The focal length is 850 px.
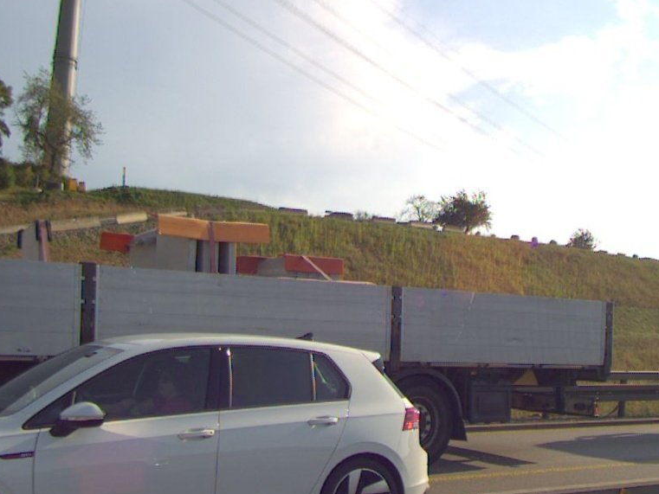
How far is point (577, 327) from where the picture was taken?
35.5ft

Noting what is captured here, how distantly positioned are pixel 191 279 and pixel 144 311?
56cm

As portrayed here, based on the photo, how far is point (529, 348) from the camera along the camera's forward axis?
10.3m

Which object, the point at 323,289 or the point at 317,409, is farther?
the point at 323,289

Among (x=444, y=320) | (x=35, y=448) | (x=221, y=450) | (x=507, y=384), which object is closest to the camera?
(x=35, y=448)

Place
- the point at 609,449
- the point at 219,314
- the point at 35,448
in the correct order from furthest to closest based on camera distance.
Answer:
1. the point at 609,449
2. the point at 219,314
3. the point at 35,448

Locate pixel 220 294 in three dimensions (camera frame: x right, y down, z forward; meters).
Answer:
(-1.06, 0.45, 8.37)

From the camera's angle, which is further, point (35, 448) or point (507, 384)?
point (507, 384)

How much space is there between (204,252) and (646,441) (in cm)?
723

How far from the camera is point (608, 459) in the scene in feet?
33.1

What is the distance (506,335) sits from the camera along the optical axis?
33.7ft

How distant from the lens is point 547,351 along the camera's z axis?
10609 millimetres

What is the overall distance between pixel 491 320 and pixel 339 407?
15.5 feet

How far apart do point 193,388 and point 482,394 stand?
450 centimetres

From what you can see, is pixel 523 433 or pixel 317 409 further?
pixel 523 433

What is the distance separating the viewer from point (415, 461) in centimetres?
611

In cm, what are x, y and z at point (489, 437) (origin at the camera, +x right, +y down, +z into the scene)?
(232, 264, 1211)

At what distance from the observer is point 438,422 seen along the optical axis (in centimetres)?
618

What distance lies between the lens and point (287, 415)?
18.1 ft

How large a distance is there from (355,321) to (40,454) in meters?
4.83

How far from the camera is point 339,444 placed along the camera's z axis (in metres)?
5.65

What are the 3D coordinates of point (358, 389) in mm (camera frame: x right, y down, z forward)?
(209, 970, 5957)

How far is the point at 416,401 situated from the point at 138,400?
2108mm
